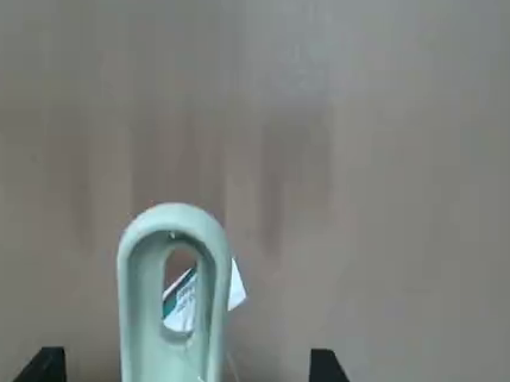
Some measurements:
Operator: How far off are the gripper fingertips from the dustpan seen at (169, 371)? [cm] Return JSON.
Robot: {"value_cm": 0.8}
